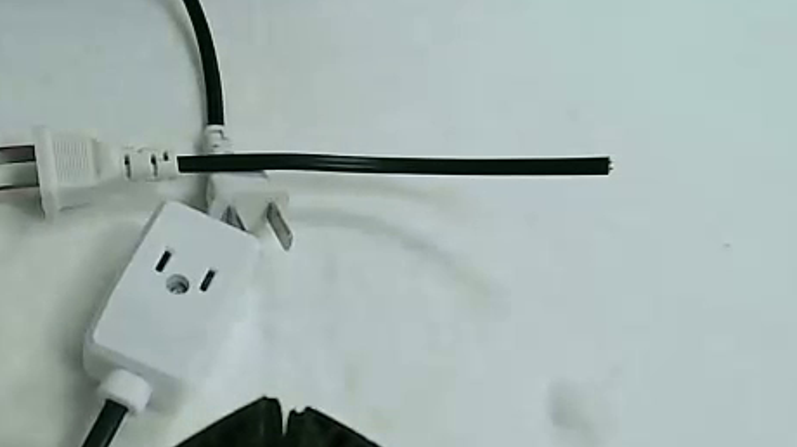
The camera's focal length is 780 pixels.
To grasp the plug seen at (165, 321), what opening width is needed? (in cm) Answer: 2.8 centimeters
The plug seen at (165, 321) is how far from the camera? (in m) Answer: 0.184 meters
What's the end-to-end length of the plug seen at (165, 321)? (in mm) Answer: 52 millimeters
